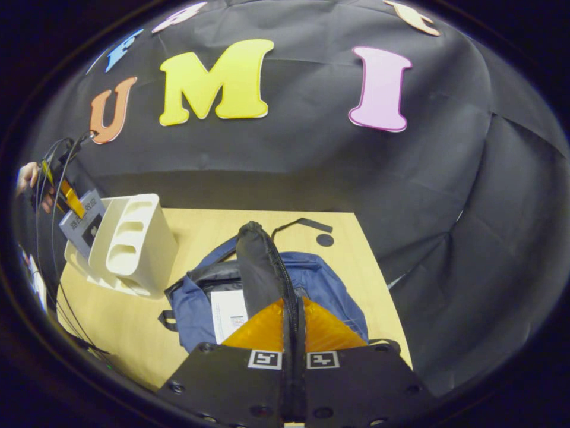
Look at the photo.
I want to know how far the surface at (423, 325) is from the camera.
A: 95.5 centimeters
B: 157.3 centimeters
C: 259.0 centimeters
D: 58.0 centimeters

D

I want to know how far the surface at (190, 105) is from the camera.
A: 21.0 centimeters
B: 45.4 centimeters
C: 30.9 centimeters

B

I want to know how far the surface at (193, 229) is from the camera.
A: 42.1 centimeters
B: 63.0 centimeters

B

I want to know how far the surface at (257, 297) is from the camera.
A: 8.3 centimeters
B: 16.8 centimeters
C: 34.1 centimeters

B

I want to know how far the surface at (148, 321) is from the camera.
A: 15.1 centimeters
B: 32.7 centimeters

B

I want to know how far the surface at (268, 145) is from the camera.
A: 100.9 centimeters
B: 15.0 centimeters
C: 28.4 centimeters
D: 53.5 centimeters

D

